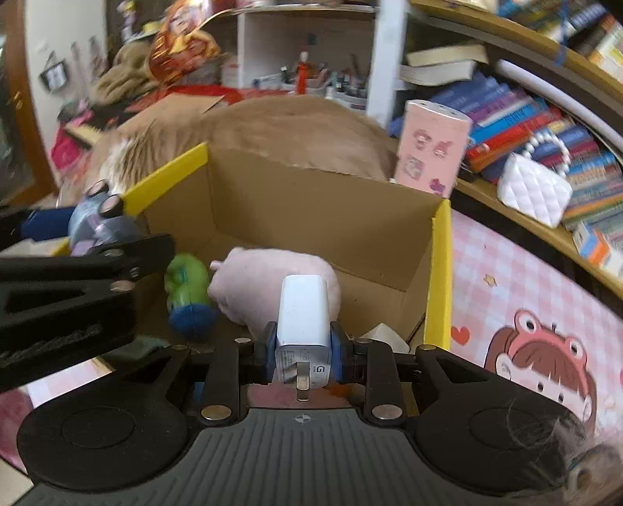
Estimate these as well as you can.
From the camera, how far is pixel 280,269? Approx. 203 mm
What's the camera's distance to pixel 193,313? Approx. 215 mm
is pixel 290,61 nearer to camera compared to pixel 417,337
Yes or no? No
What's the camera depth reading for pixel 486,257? Approx. 346 mm
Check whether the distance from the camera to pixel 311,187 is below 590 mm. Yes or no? Yes
